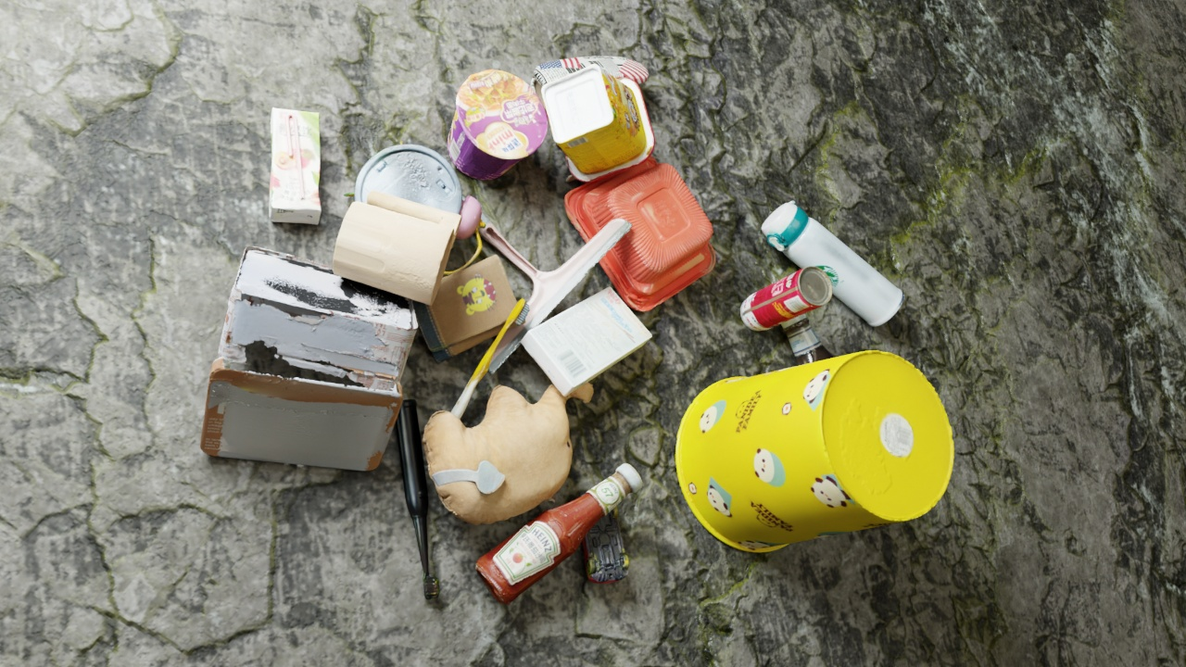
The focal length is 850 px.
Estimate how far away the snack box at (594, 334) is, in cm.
101.6
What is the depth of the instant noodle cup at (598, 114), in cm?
102.4
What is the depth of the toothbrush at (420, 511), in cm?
91.3
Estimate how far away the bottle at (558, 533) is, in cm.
94.0
